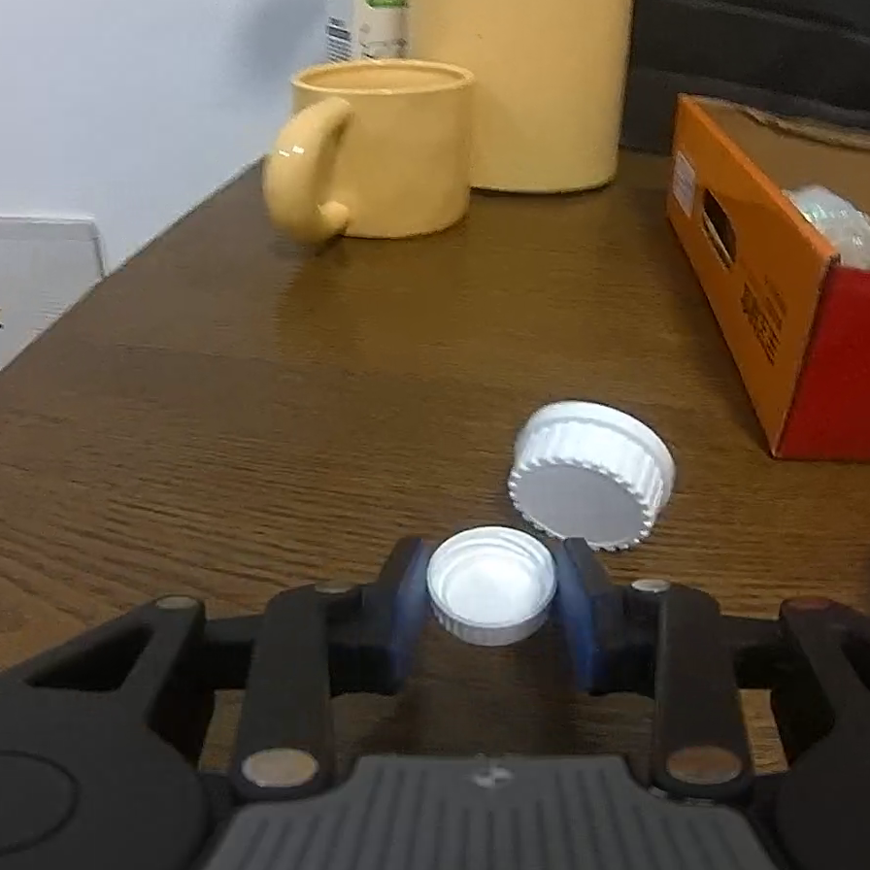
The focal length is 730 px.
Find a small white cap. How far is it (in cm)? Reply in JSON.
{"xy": [491, 585], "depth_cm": 13.4}
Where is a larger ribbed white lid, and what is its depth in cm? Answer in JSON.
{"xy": [588, 476], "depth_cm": 16.8}
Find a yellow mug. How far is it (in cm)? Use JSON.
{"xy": [371, 161], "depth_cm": 33.2}
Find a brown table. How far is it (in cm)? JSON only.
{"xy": [207, 409], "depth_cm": 23.3}
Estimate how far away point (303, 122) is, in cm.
29.5
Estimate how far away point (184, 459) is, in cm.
21.1
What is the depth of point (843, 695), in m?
0.069
